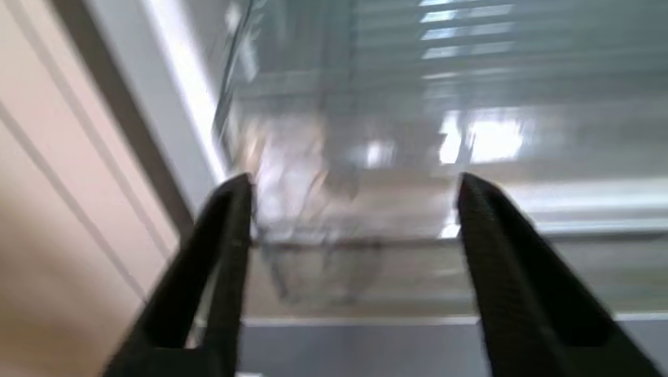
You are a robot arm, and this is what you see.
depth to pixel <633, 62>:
353 millimetres
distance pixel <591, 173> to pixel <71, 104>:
327 millimetres
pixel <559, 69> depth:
352 millimetres
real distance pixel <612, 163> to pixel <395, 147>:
139 millimetres
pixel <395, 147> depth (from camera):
356 millimetres
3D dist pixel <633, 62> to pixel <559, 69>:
49 millimetres
